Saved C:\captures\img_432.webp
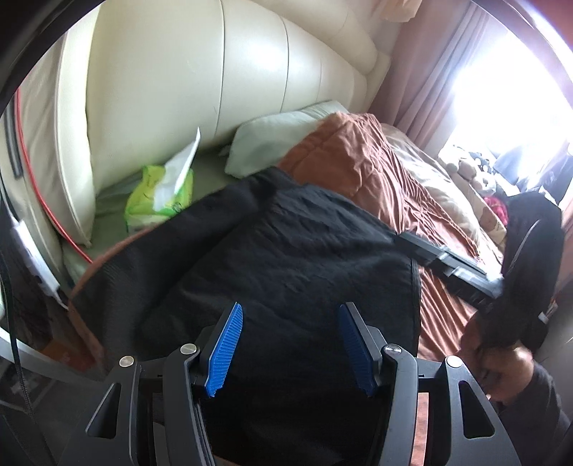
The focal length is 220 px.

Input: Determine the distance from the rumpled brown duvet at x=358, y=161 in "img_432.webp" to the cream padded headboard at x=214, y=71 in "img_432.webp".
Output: approx. 31.2 centimeters
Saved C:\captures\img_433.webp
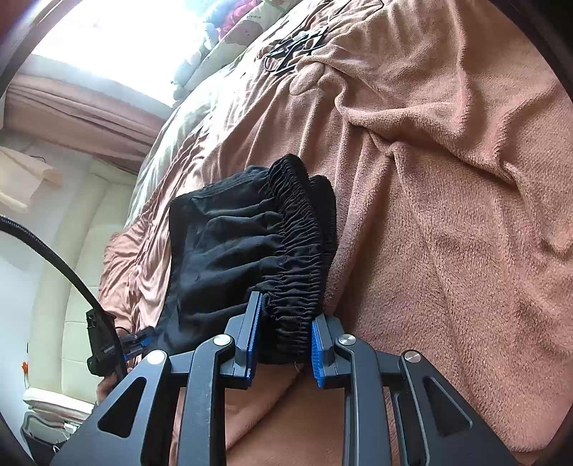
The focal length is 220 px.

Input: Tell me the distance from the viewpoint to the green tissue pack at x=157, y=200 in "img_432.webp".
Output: approx. 23.3 centimeters
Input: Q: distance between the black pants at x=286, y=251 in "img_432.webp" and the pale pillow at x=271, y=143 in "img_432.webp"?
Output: approx. 30.6 centimeters
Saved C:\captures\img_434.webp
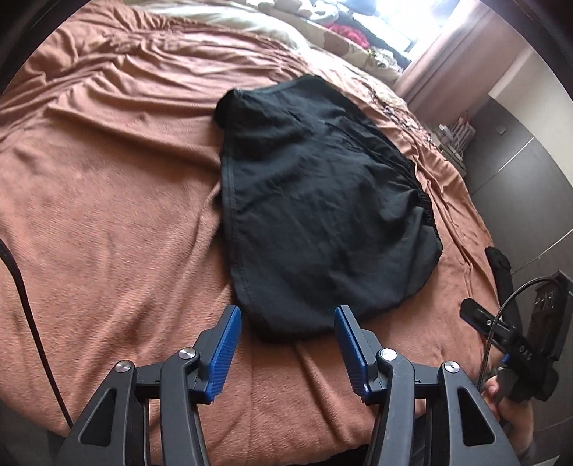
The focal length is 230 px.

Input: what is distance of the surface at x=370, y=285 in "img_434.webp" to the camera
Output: approx. 16.6 centimeters
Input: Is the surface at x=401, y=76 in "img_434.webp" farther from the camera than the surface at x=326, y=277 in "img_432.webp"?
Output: yes
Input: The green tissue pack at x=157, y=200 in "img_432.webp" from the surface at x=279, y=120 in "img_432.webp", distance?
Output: approx. 32.4 centimeters
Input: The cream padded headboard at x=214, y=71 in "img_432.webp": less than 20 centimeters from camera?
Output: no
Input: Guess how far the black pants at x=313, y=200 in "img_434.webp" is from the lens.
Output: approx. 18.9 centimeters
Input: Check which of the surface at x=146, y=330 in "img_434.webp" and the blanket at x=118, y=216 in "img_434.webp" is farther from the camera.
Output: the blanket at x=118, y=216 in "img_434.webp"
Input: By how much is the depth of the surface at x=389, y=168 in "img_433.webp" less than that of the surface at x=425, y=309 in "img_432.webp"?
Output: 27.0 centimeters
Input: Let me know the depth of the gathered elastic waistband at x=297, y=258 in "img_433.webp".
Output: approx. 12.4 centimeters
